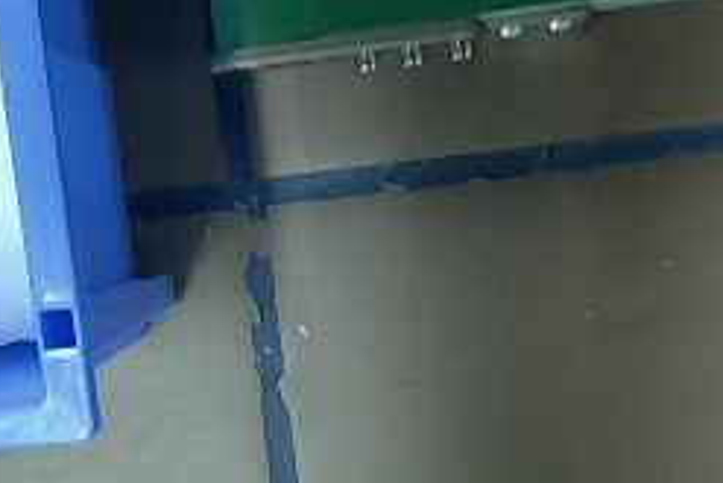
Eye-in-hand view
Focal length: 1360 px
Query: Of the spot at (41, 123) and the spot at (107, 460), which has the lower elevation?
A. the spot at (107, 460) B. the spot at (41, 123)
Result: A
